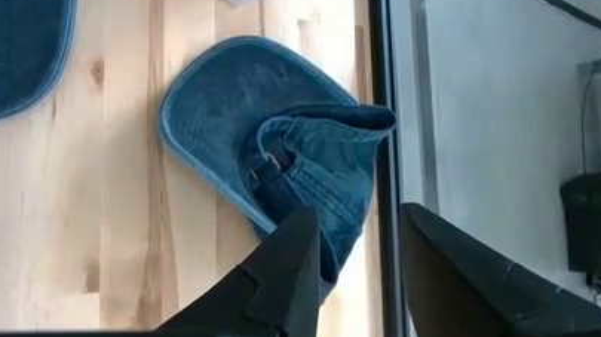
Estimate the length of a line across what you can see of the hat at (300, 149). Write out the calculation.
Real span: about 20.3 cm
Opposite edges: (202, 54), (366, 213)
Span in the image = sqrt((366 - 202)^2 + (213 - 54)^2) = 228 px
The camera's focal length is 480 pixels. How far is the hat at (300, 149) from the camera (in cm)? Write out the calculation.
Distance from the camera = focal length * real span / span in the image = 480 * 20.3 / 228 = 42.7 cm
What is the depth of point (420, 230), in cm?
9.0
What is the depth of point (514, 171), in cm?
223.3
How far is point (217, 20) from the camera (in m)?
0.41
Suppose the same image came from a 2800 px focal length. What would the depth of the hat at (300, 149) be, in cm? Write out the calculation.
Distance from the camera = focal length * real span / span in the image = 2800 * 20.3 / 228 = 249.3 cm
